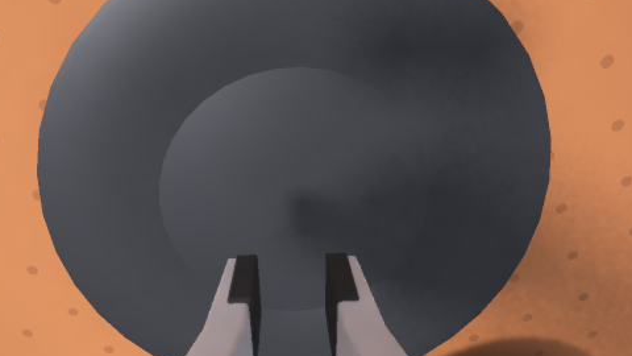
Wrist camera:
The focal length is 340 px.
Which of the two, point (447, 235) or the plate @ (294, 144), is further from the camera?
=> Point (447, 235)
Which is nearest the camera out of point (362, 37) and point (213, 257)?
=> Point (362, 37)
which one closer to camera, point (233, 21) or point (86, 303)?
=> Point (233, 21)
Depth estimate for point (4, 263), please. [cm]
=> 16.6 cm
Depth of point (398, 169) from the viewer? [cm]
=> 16.8 cm
Find the distance between point (398, 169) and the plate @ (294, 144). [cm]
=> 5.2 cm
What's the 3D distance point (362, 37) to point (4, 263)? [cm]
=> 21.3 cm
